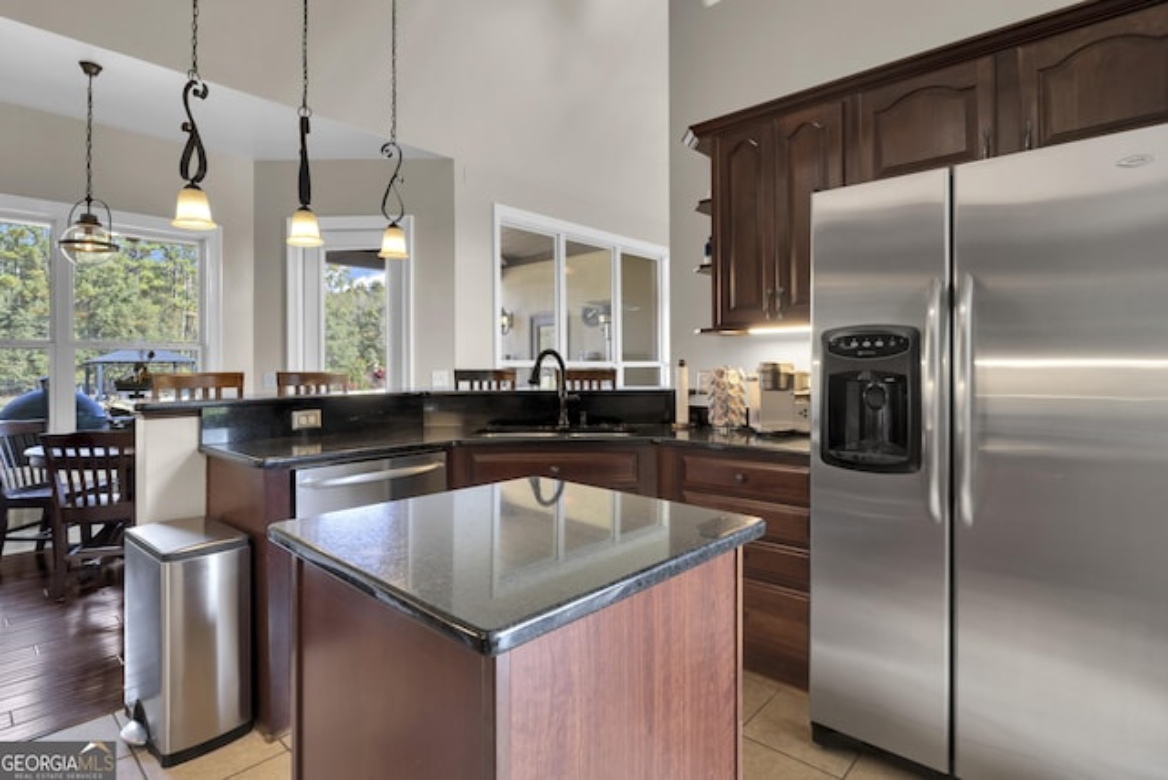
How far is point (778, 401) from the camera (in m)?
2.60
